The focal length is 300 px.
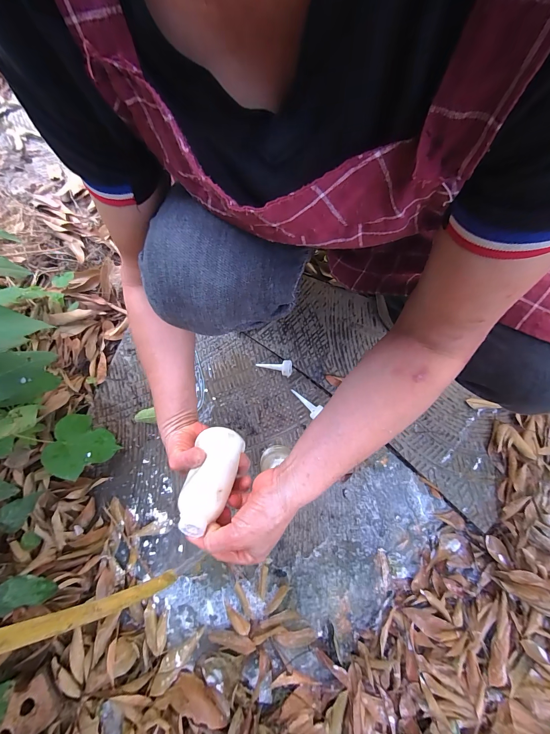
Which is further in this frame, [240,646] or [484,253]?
[240,646]

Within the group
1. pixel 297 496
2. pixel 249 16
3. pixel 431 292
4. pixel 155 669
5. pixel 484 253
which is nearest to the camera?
pixel 249 16

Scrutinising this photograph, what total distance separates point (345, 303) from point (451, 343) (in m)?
0.384

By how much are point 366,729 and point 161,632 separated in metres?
0.358

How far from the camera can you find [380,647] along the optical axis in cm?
49.4

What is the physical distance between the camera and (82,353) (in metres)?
0.589

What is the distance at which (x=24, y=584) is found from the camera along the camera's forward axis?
41.7 centimetres

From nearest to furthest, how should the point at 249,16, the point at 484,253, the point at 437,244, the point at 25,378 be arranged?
1. the point at 249,16
2. the point at 484,253
3. the point at 437,244
4. the point at 25,378

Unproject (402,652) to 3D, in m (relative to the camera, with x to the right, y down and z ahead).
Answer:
(0.211, 0.472, 0.491)

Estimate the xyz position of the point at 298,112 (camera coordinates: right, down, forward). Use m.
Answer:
(0.013, -0.142, 0.165)

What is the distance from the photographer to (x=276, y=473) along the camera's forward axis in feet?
0.981

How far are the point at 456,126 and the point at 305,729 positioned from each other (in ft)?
2.391

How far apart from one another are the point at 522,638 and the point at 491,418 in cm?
35.7

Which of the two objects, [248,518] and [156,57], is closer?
[156,57]

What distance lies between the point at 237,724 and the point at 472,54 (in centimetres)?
76.8

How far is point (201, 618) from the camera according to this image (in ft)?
1.665

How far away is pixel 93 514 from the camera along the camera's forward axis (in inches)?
21.21

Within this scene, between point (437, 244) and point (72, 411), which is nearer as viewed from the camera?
point (437, 244)

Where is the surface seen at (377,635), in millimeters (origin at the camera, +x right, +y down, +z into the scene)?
(175, 460, 509)

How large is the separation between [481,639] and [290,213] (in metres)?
0.725

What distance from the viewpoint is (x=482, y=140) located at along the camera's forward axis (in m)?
0.120

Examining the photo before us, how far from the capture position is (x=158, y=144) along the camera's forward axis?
0.191 metres

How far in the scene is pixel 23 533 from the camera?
1.640 ft
